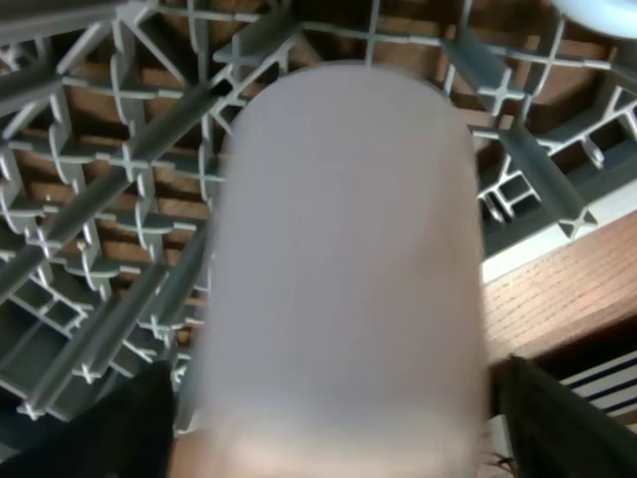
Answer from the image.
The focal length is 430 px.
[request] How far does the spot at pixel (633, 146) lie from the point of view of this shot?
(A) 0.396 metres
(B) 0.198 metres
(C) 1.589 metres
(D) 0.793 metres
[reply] (B) 0.198 metres
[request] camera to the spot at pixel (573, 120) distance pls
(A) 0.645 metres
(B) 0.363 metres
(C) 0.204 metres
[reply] (C) 0.204 metres
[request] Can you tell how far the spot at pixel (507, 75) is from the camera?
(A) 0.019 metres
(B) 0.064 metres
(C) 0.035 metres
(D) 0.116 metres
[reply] (D) 0.116 metres
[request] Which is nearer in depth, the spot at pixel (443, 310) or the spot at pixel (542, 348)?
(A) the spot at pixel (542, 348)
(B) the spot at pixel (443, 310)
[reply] (B) the spot at pixel (443, 310)
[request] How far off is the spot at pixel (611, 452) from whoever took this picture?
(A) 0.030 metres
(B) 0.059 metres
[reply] (B) 0.059 metres
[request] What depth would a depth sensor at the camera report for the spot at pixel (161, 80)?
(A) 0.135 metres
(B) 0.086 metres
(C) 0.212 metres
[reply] (C) 0.212 metres
